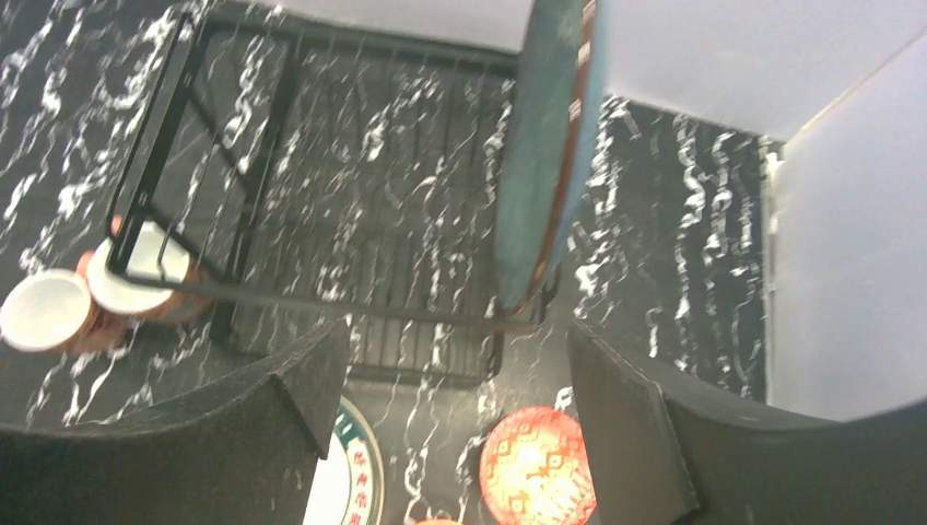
For the terracotta mug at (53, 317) to end up horizontally centred in the image, which way sideways does it need to move?
right
Can you tell me which way the gripper should slide sideways to avoid the red plate at (536, 480)?
left
Does the gripper undershoot the red plate at (536, 480) with its fingertips when it advances 100 millimetres in its pointing direction? Reply YES or NO.
NO
Judging by the image, which way, down or up, should the terracotta mug go to reach the red plate at (536, 480)?
down
